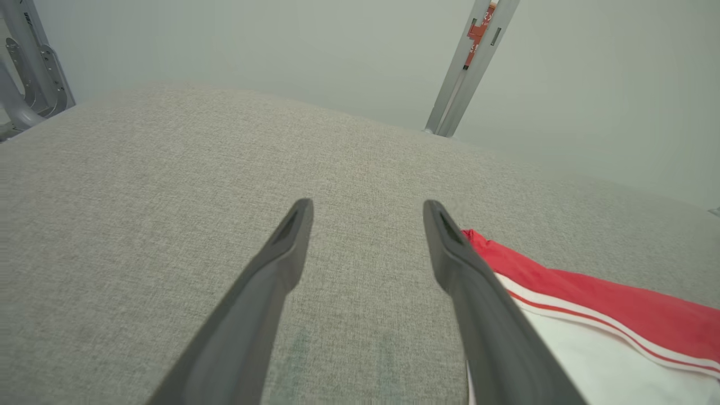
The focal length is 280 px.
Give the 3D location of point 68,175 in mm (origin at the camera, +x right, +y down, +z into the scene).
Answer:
(-229, -13, 204)

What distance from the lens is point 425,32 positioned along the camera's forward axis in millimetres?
577

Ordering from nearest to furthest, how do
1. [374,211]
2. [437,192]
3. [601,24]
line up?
[374,211]
[437,192]
[601,24]

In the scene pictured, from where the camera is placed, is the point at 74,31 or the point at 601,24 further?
the point at 74,31

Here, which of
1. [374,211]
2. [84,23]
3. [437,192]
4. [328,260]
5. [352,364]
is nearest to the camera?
[352,364]

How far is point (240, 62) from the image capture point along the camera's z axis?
2.091 ft

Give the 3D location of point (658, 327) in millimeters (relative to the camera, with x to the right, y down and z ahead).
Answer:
(226, 102, 192)

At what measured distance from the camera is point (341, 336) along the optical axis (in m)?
0.158

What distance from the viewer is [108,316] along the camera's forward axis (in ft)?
0.460

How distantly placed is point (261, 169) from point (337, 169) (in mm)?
71

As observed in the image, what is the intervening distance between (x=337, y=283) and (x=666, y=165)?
3.459 ft

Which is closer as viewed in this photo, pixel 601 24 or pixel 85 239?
pixel 85 239

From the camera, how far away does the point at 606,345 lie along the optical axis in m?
0.170

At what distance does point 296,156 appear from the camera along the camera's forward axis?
274mm

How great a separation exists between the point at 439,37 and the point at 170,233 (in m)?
0.616

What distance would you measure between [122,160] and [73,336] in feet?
0.494

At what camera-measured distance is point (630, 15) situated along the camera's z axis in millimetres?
518

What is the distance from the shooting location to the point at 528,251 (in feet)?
0.792

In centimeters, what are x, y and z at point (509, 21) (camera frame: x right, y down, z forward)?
(30.6, -35.0, 54.5)

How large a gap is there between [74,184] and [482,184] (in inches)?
14.67

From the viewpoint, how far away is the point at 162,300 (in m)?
0.152

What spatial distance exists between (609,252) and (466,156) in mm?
183
